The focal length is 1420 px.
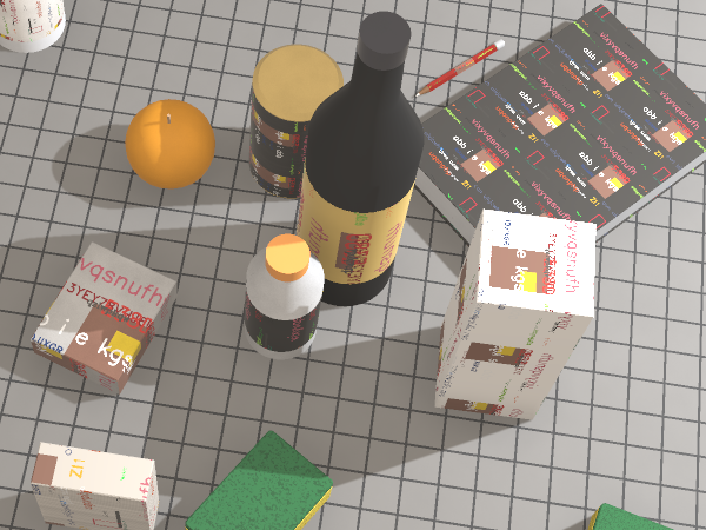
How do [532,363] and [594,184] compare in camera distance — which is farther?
[594,184]

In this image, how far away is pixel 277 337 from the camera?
3.326 ft

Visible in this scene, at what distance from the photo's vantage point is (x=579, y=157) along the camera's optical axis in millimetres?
1114

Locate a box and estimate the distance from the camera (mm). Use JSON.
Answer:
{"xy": [105, 317], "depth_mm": 1024}

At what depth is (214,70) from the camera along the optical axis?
45.60 inches

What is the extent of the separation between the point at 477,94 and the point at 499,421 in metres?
0.26

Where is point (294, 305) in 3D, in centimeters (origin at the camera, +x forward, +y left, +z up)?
(97.3, 4.0, -2.8)

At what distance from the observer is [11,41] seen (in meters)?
1.14

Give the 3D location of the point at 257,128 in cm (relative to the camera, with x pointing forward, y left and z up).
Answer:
(104.4, 7.1, 10.0)

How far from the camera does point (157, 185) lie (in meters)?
1.08

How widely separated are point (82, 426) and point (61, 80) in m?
0.30

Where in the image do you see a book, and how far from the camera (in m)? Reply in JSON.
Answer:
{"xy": [567, 133], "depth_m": 1.122}

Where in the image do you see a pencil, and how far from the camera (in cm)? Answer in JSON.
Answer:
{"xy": [463, 67], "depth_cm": 117.2}

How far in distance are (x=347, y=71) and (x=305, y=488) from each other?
1.211ft

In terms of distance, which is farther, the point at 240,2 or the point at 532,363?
the point at 240,2

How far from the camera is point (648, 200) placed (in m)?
1.14

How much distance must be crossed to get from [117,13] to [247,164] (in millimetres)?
180

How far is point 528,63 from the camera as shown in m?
1.15

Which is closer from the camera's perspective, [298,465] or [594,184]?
[298,465]

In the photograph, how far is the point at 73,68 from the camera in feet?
3.76
